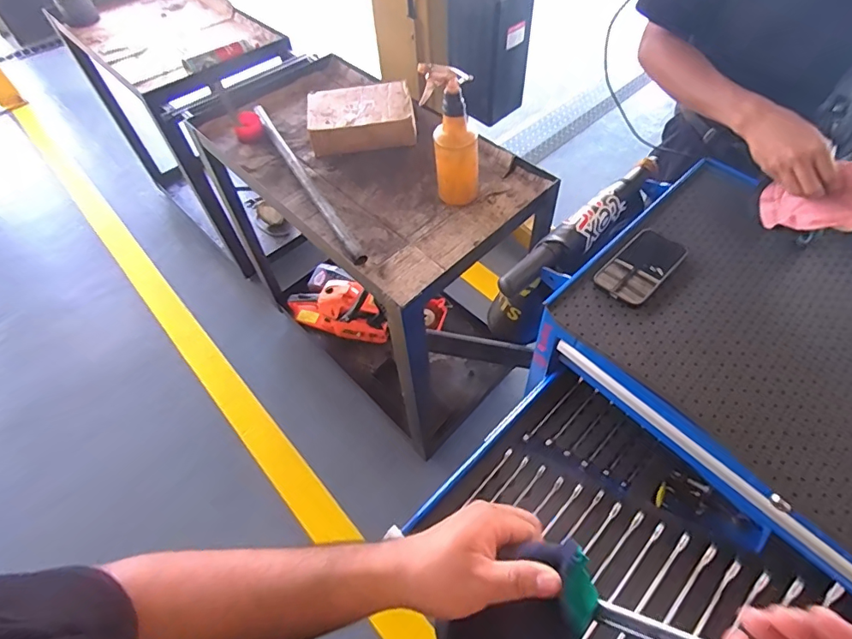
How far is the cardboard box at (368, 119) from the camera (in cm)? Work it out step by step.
Edge pixels: (306, 125), (414, 112)
Real size: about 26.2 cm
Apparent size = sqrt((414 - 306)^2 + (125 - 112)^2) = 109 px
Focal length: about 480 px
Depth = focal length * real size / apparent size = 480 * 26.2 / 109 = 115.4 cm
